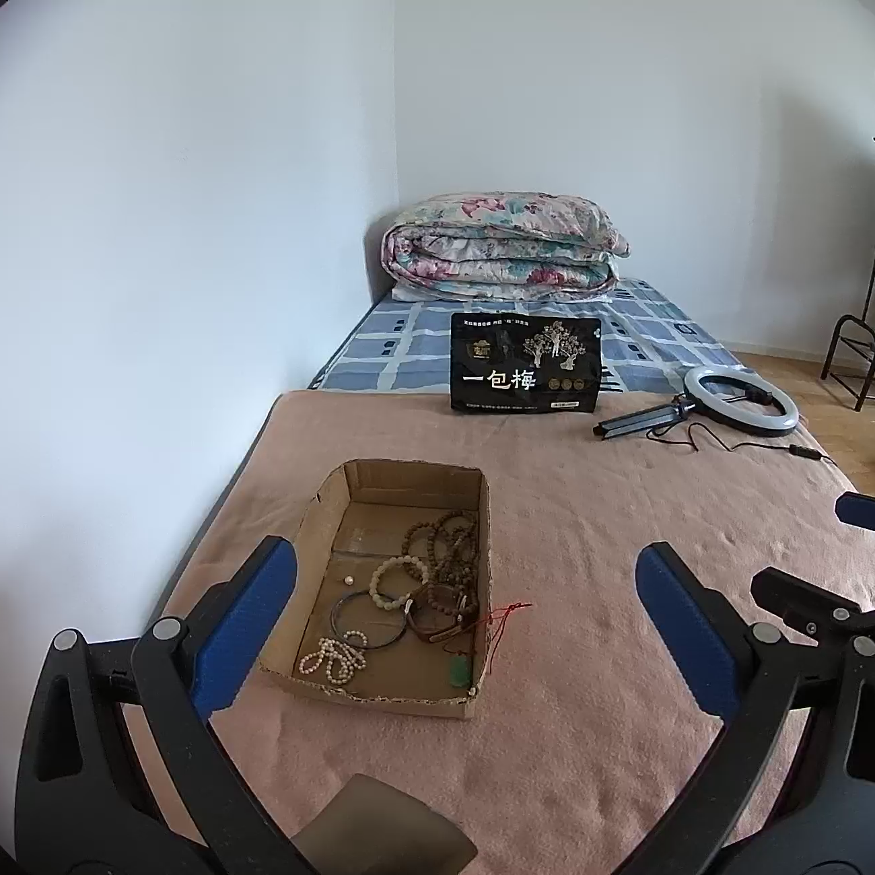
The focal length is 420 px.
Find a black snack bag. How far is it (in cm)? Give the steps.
Pixel: (524, 370)
Endpoints: (449, 363), (602, 363)
Apparent size = 602 − 449 = 153 px
Physical size ≈ 23.8 cm
Depth = focal length × physical size ÷ apparent size = 420 × 23.8 ÷ 153 = 65.3 cm
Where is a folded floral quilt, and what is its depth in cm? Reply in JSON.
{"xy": [501, 246], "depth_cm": 114.1}
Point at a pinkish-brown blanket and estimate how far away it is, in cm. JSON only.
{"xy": [595, 538], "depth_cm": 43.4}
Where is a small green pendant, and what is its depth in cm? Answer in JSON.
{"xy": [458, 670], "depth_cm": 30.4}
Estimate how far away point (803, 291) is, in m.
1.501
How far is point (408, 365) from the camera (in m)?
0.837
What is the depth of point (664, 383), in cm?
77.0
